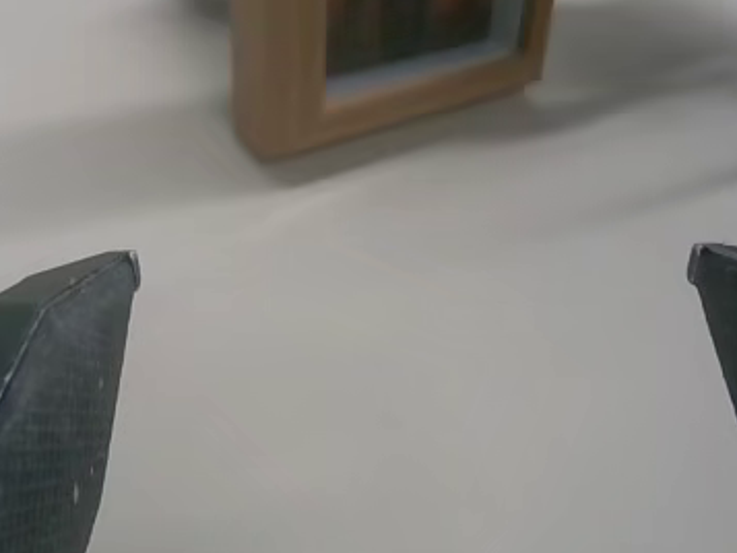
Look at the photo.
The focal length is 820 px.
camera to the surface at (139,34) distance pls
Looking through the camera, the surface at (139,34) is about 0.274m away.

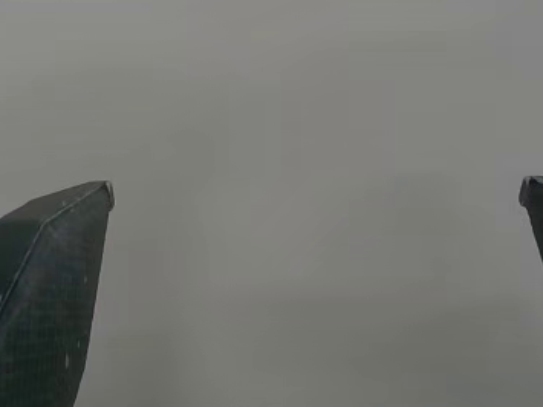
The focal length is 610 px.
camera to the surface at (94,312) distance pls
Looking through the camera, the surface at (94,312) is about 0.102m away.

